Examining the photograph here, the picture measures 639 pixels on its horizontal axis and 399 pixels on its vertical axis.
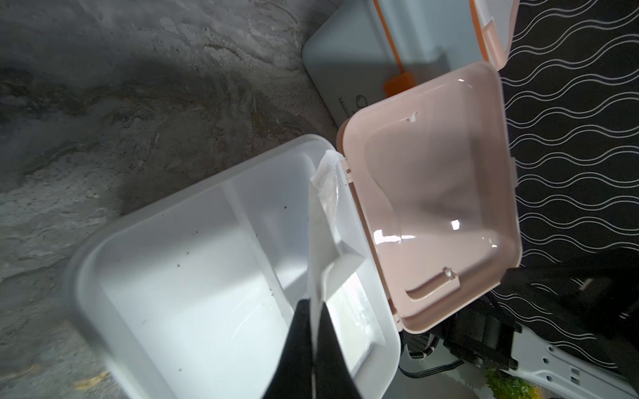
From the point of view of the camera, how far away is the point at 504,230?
240mm

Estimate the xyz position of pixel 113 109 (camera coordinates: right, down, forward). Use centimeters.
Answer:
(-17.1, -6.4, 19.1)

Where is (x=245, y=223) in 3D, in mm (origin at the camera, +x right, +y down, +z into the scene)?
(-43, 20, 141)

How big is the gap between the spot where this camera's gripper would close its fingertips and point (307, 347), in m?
0.03

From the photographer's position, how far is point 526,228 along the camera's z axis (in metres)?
0.51

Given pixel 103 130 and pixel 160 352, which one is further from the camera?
pixel 103 130

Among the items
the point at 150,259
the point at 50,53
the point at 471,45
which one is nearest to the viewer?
the point at 150,259

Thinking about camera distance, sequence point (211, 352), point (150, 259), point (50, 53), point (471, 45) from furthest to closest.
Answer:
point (471, 45), point (50, 53), point (211, 352), point (150, 259)

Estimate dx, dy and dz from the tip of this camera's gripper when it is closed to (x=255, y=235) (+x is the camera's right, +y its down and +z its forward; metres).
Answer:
(-0.039, -0.022, 0.051)

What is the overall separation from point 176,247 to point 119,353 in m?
0.04

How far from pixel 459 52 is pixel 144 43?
30.5 centimetres

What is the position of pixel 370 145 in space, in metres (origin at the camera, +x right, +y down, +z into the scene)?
(0.048, -0.035, 0.193)

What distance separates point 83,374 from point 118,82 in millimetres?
226

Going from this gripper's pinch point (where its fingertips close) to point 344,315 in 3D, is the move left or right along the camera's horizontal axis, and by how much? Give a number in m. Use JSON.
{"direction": "right", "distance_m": 0.027}

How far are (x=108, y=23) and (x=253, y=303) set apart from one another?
9.73 inches

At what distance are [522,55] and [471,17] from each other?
31.2 centimetres

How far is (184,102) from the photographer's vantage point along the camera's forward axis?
221mm

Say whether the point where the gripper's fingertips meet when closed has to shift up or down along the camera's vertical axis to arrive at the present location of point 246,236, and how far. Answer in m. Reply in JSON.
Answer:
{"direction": "up", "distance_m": 0.022}

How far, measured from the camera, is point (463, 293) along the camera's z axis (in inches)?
9.58

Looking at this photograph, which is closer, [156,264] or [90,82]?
[156,264]

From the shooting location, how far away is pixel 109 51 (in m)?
0.19

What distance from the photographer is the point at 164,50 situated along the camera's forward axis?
0.21 m

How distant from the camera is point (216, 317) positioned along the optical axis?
13.7cm

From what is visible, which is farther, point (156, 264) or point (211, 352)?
point (211, 352)

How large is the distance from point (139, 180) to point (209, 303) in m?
0.14

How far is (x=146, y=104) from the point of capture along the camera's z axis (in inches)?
8.03

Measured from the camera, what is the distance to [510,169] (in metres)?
0.21
